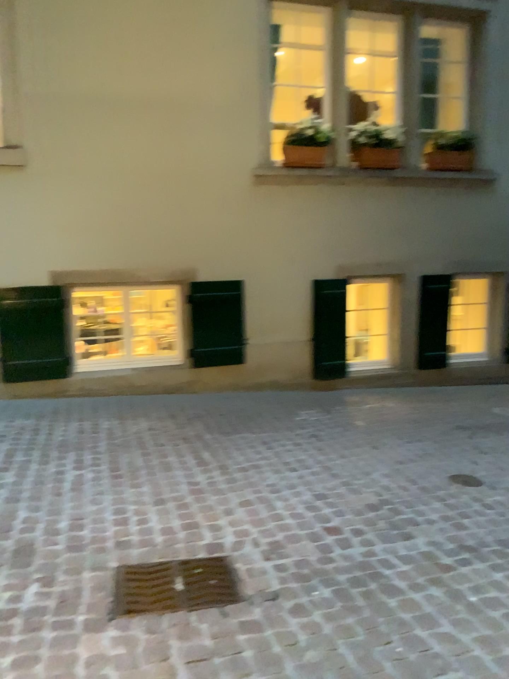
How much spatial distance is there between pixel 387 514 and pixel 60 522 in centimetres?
164

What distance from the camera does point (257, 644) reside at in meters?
1.89

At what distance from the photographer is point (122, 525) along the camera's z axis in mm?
2734

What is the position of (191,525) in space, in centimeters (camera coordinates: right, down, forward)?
(-31, 95, 277)

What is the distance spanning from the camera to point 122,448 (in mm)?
3762

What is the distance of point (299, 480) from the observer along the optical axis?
334 cm

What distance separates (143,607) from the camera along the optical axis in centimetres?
210

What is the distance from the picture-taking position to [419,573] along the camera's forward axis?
2350 mm

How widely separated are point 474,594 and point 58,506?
2003 millimetres

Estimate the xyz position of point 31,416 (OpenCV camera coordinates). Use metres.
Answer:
(-1.73, 0.66, 4.38)

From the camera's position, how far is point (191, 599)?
85.0 inches

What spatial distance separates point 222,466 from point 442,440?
5.59ft

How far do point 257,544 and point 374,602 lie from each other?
0.64 metres

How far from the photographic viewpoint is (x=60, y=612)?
2.04m

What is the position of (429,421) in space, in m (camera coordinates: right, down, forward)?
(1.44, 0.73, 4.58)

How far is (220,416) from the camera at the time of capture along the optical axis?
4.57 m
